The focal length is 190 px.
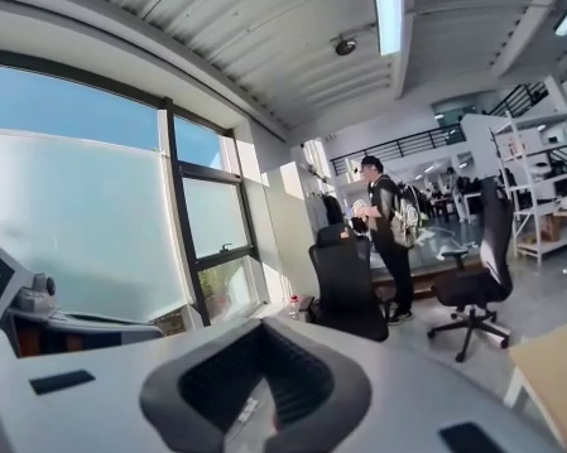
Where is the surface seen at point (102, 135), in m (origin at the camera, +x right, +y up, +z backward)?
(-1.201, 0.620, -0.879)

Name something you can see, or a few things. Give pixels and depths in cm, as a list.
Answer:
- person (383, 220): 171.1 cm

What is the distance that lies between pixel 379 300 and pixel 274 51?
7.825ft

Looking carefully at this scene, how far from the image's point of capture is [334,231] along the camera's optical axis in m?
1.587

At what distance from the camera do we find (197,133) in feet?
5.794

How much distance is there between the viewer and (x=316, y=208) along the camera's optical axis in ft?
6.970

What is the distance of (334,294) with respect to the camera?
4.899 ft

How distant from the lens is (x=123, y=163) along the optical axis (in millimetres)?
1009

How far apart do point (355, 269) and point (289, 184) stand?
1.015 m

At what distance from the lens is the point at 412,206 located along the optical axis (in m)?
1.631

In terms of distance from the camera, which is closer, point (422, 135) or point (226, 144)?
point (226, 144)

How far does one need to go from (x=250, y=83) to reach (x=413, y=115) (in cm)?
536.8

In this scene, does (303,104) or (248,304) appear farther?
(303,104)

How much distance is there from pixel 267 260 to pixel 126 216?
56.37 inches

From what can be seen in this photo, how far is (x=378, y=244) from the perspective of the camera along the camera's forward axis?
181.0 centimetres

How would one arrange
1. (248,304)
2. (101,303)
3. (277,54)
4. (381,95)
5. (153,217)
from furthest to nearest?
(381,95) → (248,304) → (277,54) → (153,217) → (101,303)

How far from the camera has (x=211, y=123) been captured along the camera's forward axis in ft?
6.120

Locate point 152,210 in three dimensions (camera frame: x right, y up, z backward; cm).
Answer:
(-94.2, 11.8, -118.2)
